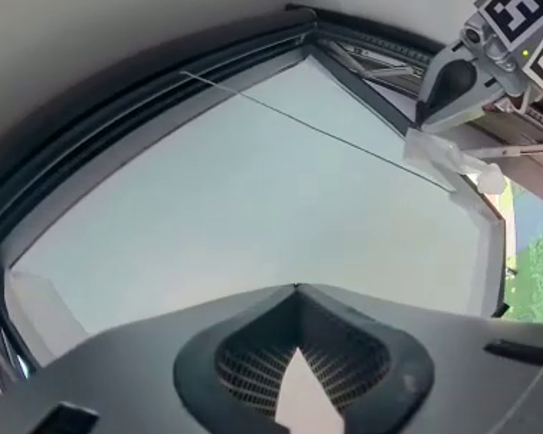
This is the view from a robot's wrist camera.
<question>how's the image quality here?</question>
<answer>It's a bit soft and low-res with strong wide-angle distortion, but bright enough to see the main shapes.</answer>
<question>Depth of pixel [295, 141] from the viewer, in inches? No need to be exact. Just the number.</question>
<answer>16</answer>
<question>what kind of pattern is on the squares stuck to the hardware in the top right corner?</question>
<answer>black and white marker pattern</answer>
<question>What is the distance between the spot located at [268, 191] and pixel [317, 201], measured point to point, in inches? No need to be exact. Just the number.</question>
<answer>3</answer>
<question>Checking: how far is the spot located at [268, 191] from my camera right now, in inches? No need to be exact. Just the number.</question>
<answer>14</answer>
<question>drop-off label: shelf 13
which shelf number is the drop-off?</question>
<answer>shelf 13</answer>
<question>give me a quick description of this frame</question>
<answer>A wide-angle view of a large pale panel with a dark frame, a thin dark line running across it, grey gripper hardware at the bottom, and another robot tool with something white at the upper right.</answer>
